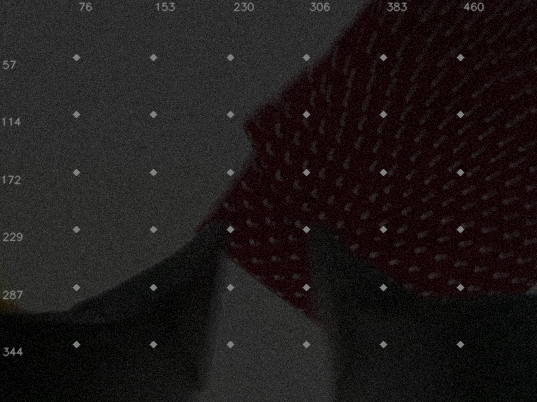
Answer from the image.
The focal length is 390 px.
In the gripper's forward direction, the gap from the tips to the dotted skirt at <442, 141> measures 0.113 metres.
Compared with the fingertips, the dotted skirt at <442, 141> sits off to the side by 0.119 metres to the right.
